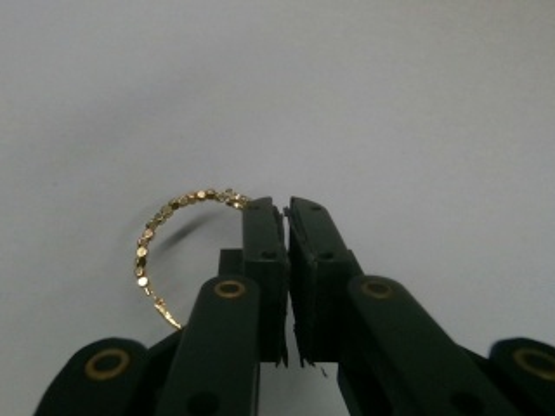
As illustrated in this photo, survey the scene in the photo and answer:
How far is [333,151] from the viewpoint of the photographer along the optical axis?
5.67 inches

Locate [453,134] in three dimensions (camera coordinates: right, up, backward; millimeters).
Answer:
(68, 29, -154)

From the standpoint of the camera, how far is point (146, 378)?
5.7 cm

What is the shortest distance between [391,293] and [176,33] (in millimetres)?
140

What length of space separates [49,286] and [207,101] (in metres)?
0.087

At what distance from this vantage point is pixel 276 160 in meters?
0.140

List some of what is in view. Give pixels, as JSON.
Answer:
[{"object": "thin gold beaded ring", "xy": [162, 234]}]

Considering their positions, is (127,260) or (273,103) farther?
(273,103)

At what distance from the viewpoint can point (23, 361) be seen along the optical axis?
4.08 inches

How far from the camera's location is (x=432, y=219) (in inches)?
5.43

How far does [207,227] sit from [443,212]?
8.4 cm

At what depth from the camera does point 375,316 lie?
2.62 inches

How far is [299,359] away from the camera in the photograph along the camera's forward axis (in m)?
0.102

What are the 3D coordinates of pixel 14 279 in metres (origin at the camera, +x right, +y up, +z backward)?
(-0.083, -0.023, -0.112)

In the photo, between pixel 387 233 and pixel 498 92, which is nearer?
pixel 387 233

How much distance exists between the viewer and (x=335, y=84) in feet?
0.514

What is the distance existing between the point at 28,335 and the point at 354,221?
11.1 cm

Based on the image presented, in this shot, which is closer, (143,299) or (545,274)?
(143,299)
